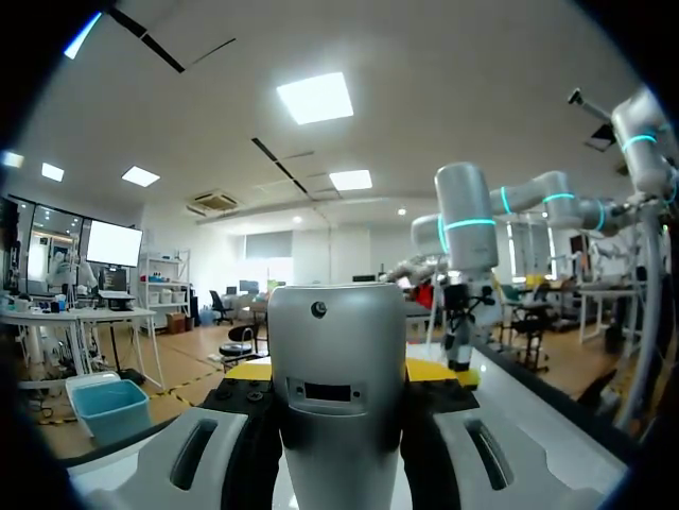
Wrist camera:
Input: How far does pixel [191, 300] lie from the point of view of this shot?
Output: Pixel [191, 300] has a depth from the camera of 420.1 cm.
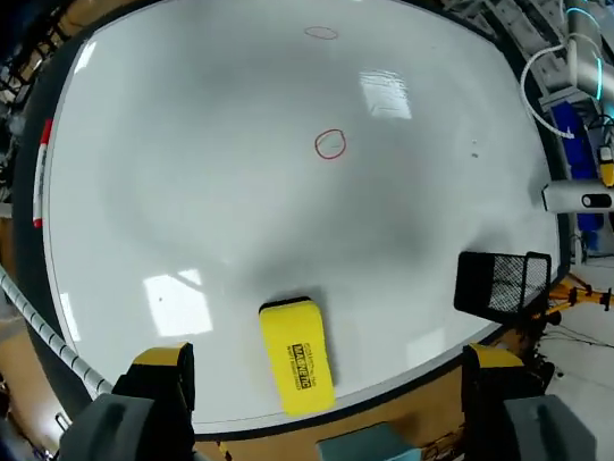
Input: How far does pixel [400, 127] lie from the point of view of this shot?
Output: Pixel [400, 127] has a depth from the camera of 23.4 cm.
